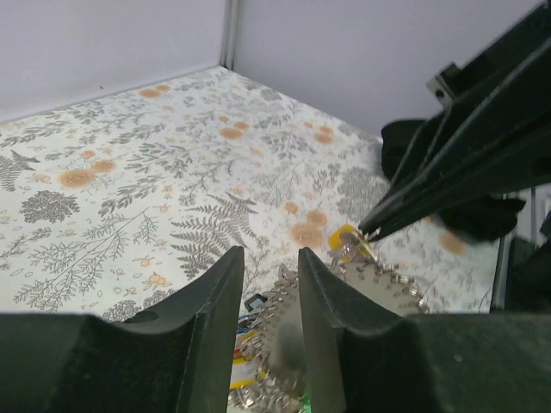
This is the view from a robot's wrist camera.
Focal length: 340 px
Q1. Check whether the spot at pixel (247,223) lies at a greater depth than the spot at pixel (472,38).
A1. no

Q2. please estimate depth for the spot at pixel (158,83)
A2. 701 mm

Q3. Need depth of the spot at pixel (20,214) from the camera.
A3. 377 mm

Q4. Depth estimate for the spot at pixel (23,85), please.
A4. 524 mm

Q5. Next: the spot at pixel (215,344) or the spot at pixel (425,226), which is closer to the camera?
A5. the spot at pixel (215,344)

Q6. What is the Euclidean distance between the spot at pixel (425,226) and the spot at pixel (20,214)?
A6. 535 mm

Q7. Kindly provide the distance between the spot at pixel (215,344) and the spot at pixel (158,83).
A7. 725 mm

